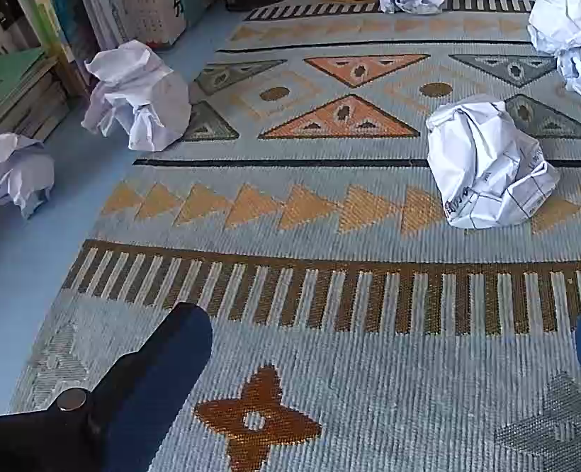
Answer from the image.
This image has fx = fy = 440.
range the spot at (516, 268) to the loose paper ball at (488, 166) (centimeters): 4.2
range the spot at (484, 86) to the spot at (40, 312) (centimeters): 27.8
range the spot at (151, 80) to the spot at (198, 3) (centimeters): 21.0
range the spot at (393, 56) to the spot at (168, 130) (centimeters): 15.6
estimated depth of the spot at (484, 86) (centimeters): 22.8
